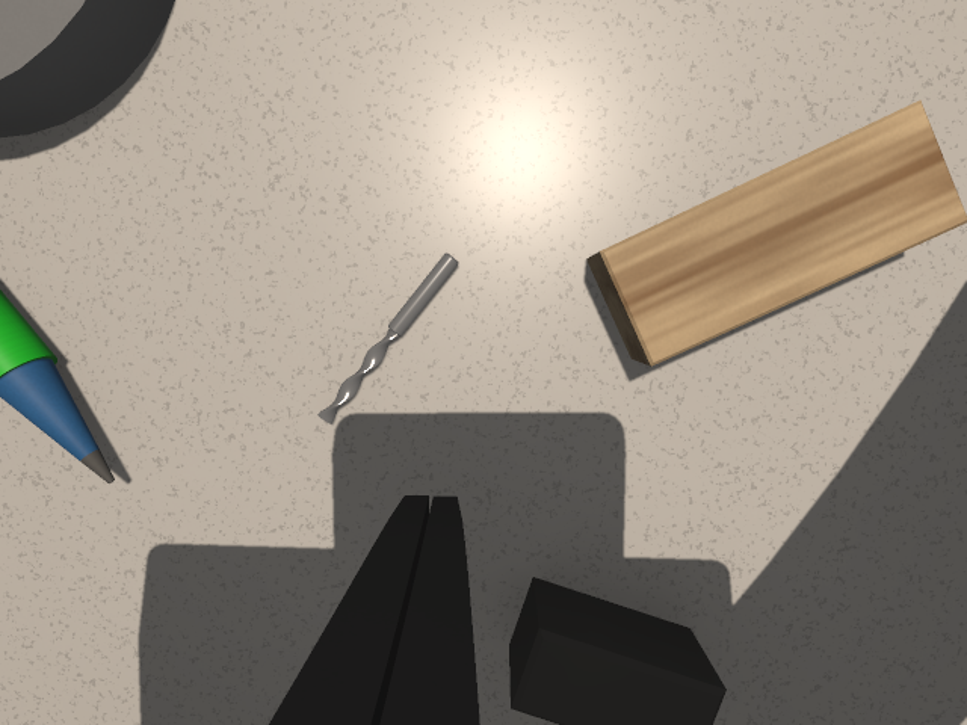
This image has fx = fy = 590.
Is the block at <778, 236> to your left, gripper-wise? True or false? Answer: false
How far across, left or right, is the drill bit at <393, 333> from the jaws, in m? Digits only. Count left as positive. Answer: 0.01
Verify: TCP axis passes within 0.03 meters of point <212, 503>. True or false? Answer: false
